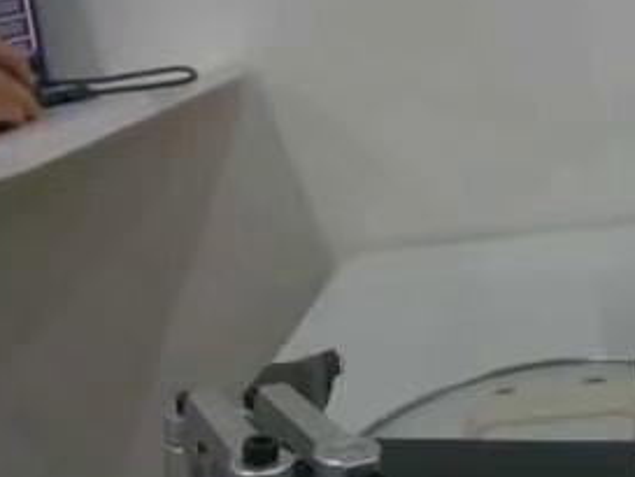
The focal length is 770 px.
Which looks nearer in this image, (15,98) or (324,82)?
(15,98)

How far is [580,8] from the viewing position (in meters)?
0.638

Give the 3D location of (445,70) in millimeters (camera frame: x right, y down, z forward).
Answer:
(118, -154, 692)

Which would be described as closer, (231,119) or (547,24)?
(547,24)

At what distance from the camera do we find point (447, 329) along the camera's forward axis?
57.1cm

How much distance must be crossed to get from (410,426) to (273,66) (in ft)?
1.339

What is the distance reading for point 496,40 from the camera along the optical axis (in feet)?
2.197

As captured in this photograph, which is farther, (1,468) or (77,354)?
(1,468)

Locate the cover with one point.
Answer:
(619, 413)

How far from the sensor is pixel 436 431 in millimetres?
444

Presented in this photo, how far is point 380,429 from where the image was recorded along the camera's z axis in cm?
46.5

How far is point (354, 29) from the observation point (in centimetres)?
70.8

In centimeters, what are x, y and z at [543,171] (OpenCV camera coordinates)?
(21.1, -6.3, 69.2)

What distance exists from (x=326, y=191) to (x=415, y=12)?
0.194 metres

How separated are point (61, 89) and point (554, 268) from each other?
42.8 cm

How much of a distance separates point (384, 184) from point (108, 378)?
0.388 metres

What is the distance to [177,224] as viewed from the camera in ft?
2.703

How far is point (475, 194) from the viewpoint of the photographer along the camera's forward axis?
0.719m
